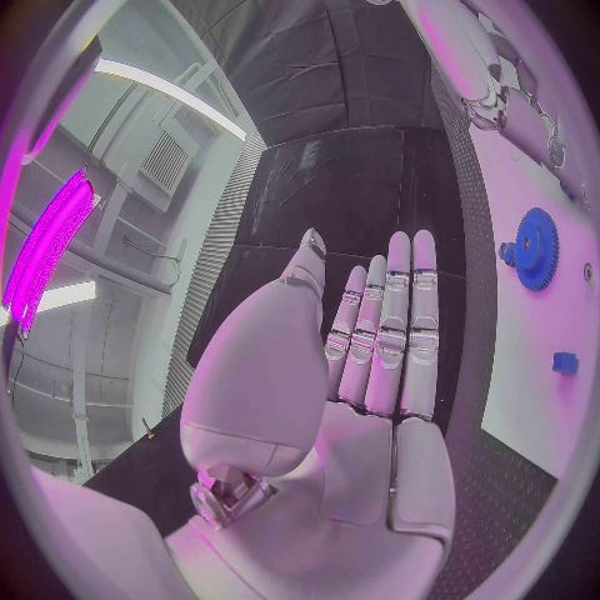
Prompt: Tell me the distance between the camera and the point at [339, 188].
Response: 82.1 cm or so.

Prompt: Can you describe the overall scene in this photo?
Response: A pale robotic hand with jointed fingers reaches out in the middle of a wide, fisheye view. To the right is a light-coloured surface with a few blue parts on it, and part of another robotic hand shows above it. Dark panels fill the background, and bright lights are visible on the left.

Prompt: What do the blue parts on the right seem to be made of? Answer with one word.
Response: Plastic

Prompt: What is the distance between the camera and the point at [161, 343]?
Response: Looks like 133.2 cm.

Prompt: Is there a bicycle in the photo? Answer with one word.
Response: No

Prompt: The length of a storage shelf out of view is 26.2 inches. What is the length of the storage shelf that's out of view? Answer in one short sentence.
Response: The storage shelf is 26.2 inches long.

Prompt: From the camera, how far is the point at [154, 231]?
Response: Estimated at 151.9 cm.

